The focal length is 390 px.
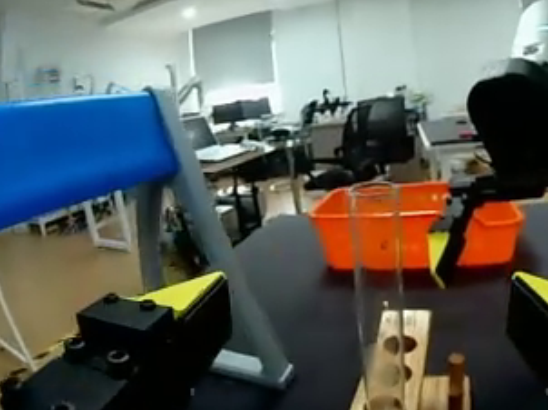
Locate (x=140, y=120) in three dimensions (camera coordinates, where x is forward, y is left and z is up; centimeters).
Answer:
(27.4, 10.3, 5.8)

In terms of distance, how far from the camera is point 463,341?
331mm

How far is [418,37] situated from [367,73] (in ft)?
2.842

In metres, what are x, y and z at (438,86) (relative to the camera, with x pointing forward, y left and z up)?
(4.563, -2.140, 1.551)

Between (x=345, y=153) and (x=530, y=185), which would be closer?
(x=530, y=185)

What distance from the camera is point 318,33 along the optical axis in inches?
198.27

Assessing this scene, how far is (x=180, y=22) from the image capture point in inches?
209.57

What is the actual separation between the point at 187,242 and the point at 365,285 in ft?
7.942

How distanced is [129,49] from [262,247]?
549.0 cm

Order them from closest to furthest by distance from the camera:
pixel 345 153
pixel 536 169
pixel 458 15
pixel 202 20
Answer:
pixel 536 169
pixel 345 153
pixel 458 15
pixel 202 20

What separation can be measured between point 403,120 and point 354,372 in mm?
3128

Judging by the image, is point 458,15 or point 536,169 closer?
point 536,169

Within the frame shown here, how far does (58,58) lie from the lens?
4127mm

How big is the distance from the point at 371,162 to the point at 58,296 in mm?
2394

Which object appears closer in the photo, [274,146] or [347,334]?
[347,334]

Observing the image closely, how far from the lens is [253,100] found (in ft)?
18.506

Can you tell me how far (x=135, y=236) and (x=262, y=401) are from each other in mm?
3404

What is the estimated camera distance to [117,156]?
250mm

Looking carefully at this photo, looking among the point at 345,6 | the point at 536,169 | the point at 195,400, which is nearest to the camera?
the point at 536,169

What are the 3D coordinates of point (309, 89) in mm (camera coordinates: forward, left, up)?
(5294, -480, 1629)

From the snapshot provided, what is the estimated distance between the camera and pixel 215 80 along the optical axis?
5859mm

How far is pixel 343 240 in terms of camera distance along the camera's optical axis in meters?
0.527

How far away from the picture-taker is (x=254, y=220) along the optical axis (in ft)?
9.501
